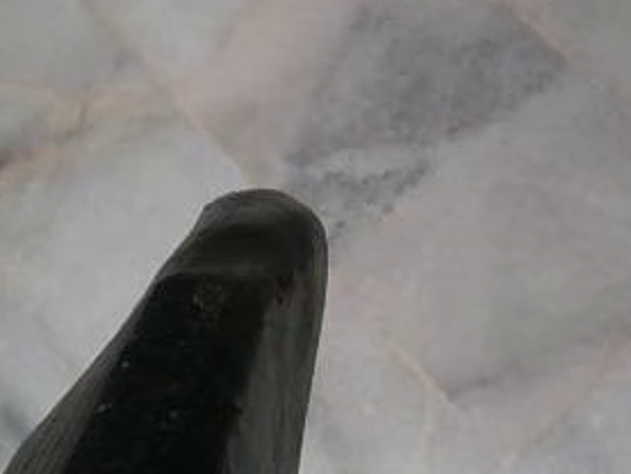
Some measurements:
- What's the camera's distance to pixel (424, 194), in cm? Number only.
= 71.4
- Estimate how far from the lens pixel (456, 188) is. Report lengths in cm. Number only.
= 70.4
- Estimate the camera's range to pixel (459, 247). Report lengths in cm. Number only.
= 70.0
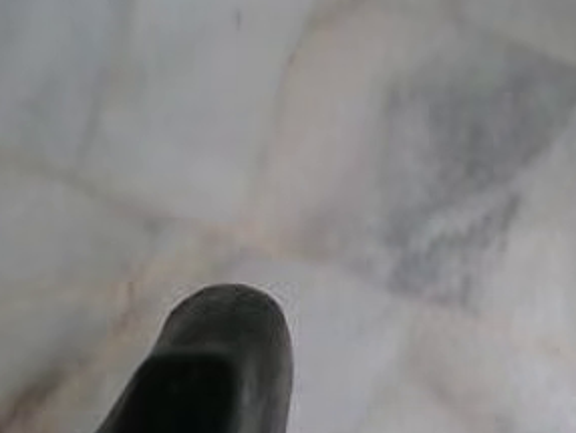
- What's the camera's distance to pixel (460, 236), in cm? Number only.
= 66.7
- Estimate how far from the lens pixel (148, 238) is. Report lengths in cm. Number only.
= 68.0
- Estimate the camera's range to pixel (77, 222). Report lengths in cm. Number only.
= 69.2
